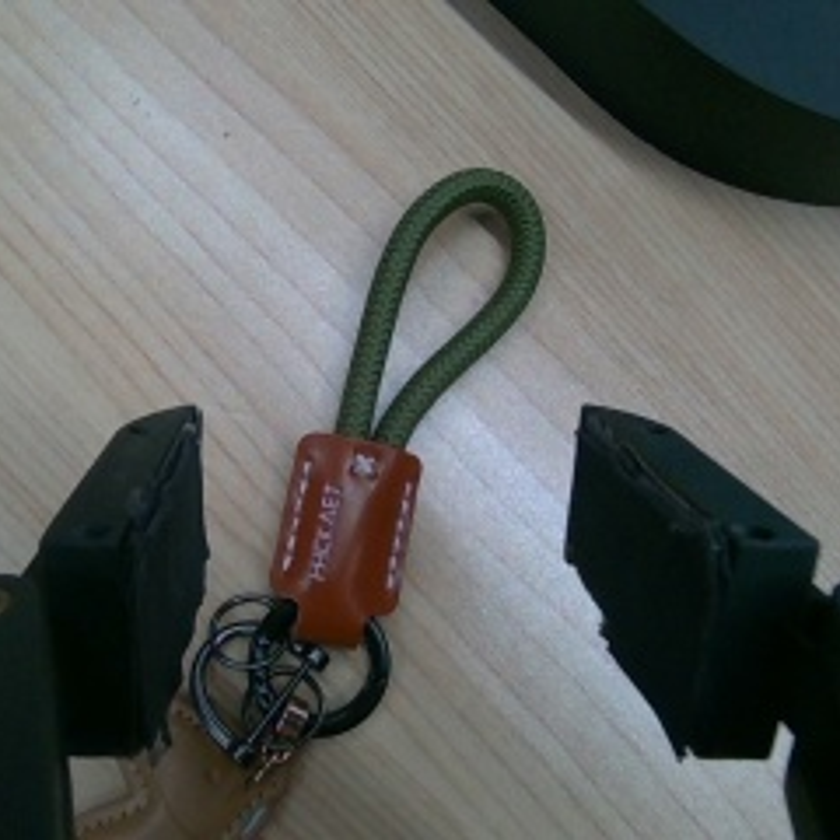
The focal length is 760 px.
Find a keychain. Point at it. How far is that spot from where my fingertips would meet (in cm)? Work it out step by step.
Where the fingertips would meet: pixel (384, 463), depth ≈ 11.2 cm
Keychain: pixel (355, 526), depth ≈ 14.5 cm
Forward = object depth - fingertip depth = 14.5 - 11.2 = 3.3 cm
Right of the fingertips ≈ -0.3 cm
Down from the fingertips ≈ 1.4 cm
Total distance = √(forward² + right² + down²) = √(3.3² + (-0.3)² + 1.4²) = 3.6 cm
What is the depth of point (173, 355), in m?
0.163
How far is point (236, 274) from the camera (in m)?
0.167
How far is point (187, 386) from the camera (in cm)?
16.2
